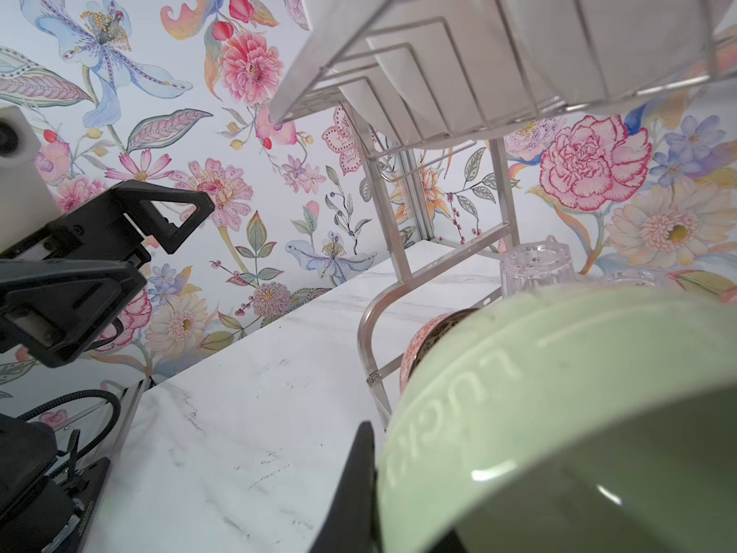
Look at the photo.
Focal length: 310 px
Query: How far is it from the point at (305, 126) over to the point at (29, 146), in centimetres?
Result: Somewhere around 56.0 cm.
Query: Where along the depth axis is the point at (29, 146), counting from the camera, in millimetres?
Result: 212 mm.
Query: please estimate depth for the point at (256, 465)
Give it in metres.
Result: 0.391 m or so.
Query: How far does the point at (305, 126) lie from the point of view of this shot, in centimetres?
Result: The point at (305, 126) sits about 71.0 cm away.
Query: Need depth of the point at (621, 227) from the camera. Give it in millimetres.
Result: Roughly 433 mm from the viewpoint.
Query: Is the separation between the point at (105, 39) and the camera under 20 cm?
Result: nope
